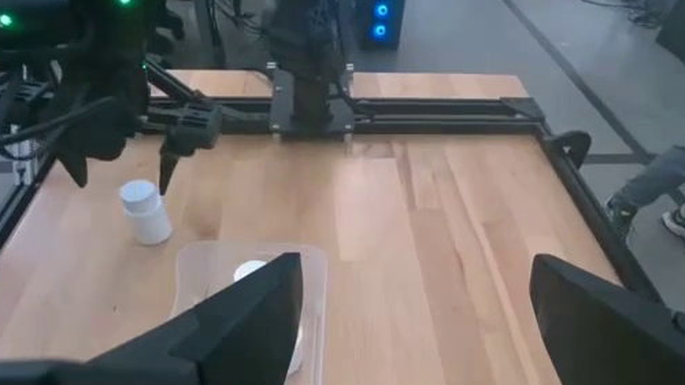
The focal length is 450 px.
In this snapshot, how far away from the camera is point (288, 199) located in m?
0.58

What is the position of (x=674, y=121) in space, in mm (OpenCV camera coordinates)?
(1969, -425, 2478)

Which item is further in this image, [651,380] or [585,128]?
[585,128]

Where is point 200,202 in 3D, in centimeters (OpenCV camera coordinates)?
(-17.9, 1.3, 57.9)

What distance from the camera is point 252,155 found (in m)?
0.65

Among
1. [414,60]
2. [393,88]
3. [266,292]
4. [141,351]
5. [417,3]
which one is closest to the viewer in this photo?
[141,351]

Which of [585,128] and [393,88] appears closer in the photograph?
[393,88]

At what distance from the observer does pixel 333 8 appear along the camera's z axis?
0.58 meters

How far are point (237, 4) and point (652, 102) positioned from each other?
106.18 inches

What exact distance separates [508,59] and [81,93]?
3013mm

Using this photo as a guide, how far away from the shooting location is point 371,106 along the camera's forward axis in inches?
28.52

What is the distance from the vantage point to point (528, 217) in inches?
22.60

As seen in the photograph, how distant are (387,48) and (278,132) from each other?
2.47 meters

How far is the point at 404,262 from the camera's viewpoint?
512mm

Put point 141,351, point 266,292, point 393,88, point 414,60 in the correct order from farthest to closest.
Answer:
1. point 414,60
2. point 393,88
3. point 266,292
4. point 141,351

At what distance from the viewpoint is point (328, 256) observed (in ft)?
1.69

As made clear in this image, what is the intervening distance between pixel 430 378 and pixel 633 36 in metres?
4.01

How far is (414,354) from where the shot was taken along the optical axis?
0.43 meters

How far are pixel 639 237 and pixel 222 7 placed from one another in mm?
2725

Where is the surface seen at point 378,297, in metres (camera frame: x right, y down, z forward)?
(0.040, 0.114, 0.475)

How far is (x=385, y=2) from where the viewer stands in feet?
8.97

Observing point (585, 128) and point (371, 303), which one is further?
point (585, 128)

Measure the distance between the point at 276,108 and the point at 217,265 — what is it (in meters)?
0.28
